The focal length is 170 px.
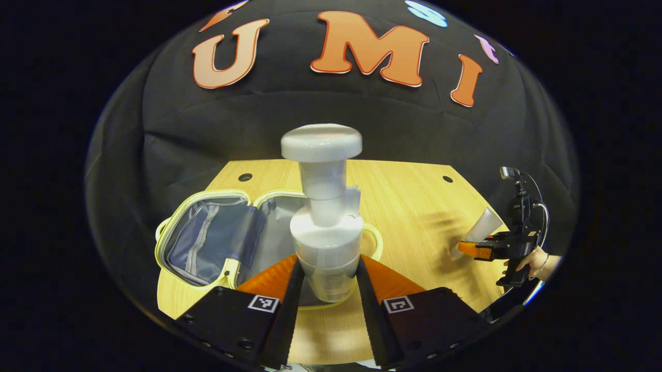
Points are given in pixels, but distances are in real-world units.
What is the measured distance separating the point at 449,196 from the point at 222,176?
92.9 cm

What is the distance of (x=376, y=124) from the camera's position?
563mm

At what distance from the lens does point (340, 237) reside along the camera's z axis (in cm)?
9.0

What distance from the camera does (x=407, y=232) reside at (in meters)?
0.41

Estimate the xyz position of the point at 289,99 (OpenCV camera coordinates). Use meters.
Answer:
(-0.135, -0.340, 0.467)

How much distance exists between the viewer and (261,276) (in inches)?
3.77

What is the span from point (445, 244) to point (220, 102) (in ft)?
2.97

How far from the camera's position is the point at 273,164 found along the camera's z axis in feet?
2.20

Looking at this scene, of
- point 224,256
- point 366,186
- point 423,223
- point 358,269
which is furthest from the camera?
point 366,186

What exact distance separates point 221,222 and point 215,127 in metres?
0.45

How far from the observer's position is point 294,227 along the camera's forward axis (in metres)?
0.10

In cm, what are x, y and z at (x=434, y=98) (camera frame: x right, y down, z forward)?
(41.1, -40.7, 46.0)

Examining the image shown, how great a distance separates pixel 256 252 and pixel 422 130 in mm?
768

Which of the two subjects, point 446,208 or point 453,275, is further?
point 446,208

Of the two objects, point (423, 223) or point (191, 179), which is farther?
point (191, 179)

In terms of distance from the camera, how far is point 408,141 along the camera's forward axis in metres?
0.63

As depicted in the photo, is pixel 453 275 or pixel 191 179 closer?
pixel 453 275

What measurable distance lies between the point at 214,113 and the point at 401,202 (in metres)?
0.78

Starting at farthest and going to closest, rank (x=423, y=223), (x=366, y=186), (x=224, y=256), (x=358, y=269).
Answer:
(x=366, y=186) → (x=423, y=223) → (x=224, y=256) → (x=358, y=269)

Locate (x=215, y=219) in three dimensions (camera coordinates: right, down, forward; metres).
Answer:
(-0.299, 0.090, 0.353)

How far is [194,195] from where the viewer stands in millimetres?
370

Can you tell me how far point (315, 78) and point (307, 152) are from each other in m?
0.51

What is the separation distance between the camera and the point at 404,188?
0.58 metres
